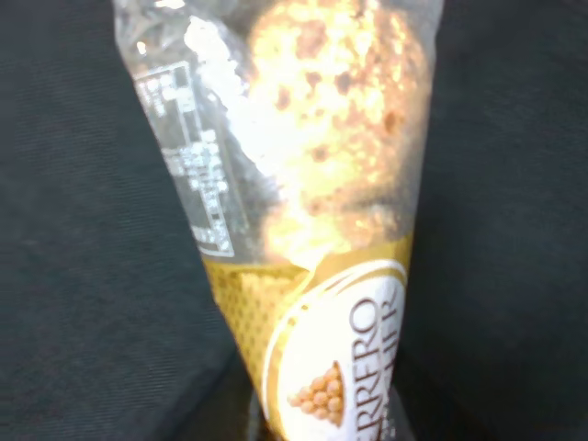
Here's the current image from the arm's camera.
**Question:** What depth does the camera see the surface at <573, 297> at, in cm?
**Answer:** About 29.8 cm

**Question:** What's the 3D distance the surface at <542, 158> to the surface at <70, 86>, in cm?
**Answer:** About 23.0 cm

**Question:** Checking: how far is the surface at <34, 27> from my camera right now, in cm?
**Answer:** About 25.7 cm

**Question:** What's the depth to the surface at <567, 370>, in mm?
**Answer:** About 308 mm

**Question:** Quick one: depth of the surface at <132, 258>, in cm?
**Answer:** About 28.7 cm

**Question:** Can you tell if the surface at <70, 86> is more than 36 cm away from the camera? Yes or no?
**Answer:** No

